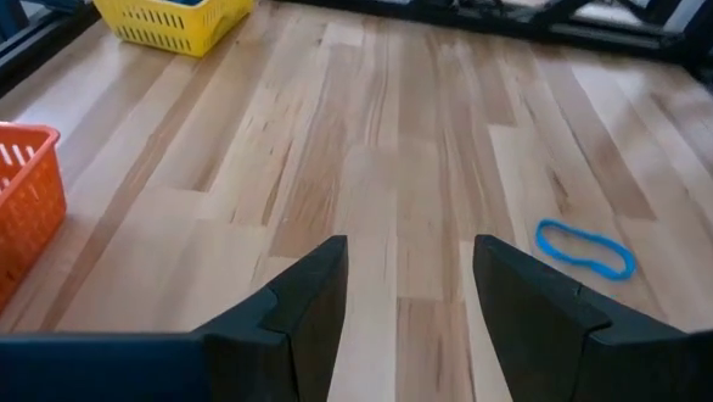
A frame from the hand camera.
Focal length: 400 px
(1) For alignment with the yellow basket at (164, 24), how much vertical motion in the tool frame does the gripper need in cm?
Solution: Looks like 7.2 cm up.
(2) Tell the distance of the fingers tips to the orange basket at (27, 202). Measure in cm.
Solution: Around 21.6 cm to the orange basket at (27, 202).
(3) Estimate the camera's range to the yellow basket at (164, 24). Measure in cm.
Solution: Close to 35.9 cm.
(4) distance left right from fingers to the yellow basket at (164, 24) in cm?
Solution: 20.9 cm to the left, more or less.
